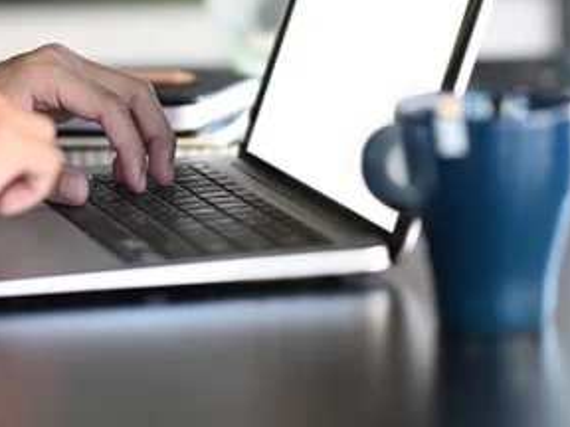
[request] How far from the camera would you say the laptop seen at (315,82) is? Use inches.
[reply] 65.8 inches
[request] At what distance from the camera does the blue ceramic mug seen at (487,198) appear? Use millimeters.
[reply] 1385 millimeters
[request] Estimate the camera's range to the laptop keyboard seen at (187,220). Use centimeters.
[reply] 158.3 centimeters
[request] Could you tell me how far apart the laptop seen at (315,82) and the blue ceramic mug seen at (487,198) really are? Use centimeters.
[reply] 29.6 centimeters
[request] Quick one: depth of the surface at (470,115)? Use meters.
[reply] 1.389 meters
